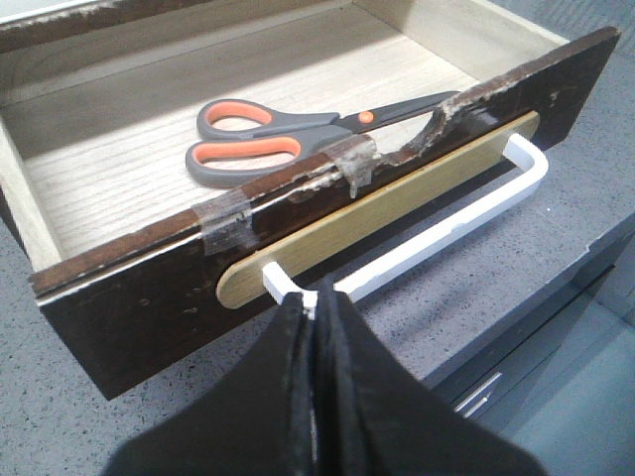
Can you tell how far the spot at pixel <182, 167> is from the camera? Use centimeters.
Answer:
~29.4 centimeters
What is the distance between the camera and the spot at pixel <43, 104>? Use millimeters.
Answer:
~328 millimeters
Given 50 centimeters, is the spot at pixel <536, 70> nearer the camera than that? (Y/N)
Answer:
Y
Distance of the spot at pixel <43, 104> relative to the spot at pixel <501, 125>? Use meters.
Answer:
~0.290 meters
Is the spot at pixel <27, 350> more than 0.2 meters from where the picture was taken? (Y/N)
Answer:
Y
